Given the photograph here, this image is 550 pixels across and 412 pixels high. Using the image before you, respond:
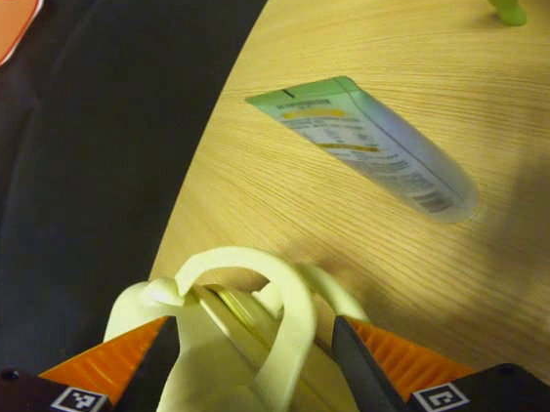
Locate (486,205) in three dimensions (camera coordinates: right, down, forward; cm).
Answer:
(14.6, 0.2, 17.9)

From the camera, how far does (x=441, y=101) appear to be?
0.734ft

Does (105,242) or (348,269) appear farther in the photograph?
(105,242)

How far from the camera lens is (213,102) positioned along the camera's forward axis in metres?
0.59

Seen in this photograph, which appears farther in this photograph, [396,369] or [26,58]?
[26,58]

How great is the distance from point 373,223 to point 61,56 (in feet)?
1.79

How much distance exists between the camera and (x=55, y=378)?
6.9 centimetres

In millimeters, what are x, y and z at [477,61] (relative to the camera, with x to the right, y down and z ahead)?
(176, -135, 197)

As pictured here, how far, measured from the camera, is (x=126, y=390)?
74 millimetres

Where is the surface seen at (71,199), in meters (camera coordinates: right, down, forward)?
(-0.364, -0.008, 0.476)

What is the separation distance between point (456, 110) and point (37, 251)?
26.06 inches

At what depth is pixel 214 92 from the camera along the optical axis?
58.7cm

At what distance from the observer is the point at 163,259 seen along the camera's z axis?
591 mm

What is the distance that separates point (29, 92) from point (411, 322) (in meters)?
0.61

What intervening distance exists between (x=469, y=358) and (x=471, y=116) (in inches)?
7.79

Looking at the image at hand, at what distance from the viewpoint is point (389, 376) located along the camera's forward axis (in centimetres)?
8.6

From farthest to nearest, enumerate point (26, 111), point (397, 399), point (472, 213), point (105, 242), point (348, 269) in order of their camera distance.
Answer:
point (105, 242), point (26, 111), point (348, 269), point (472, 213), point (397, 399)

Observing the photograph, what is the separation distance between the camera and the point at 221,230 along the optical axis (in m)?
0.45

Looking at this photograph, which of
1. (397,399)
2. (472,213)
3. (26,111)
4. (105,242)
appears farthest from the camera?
(105,242)

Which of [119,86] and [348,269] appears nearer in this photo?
[348,269]

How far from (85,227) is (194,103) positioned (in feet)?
1.14

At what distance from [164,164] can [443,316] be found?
54.1 cm

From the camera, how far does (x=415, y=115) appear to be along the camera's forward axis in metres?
0.24
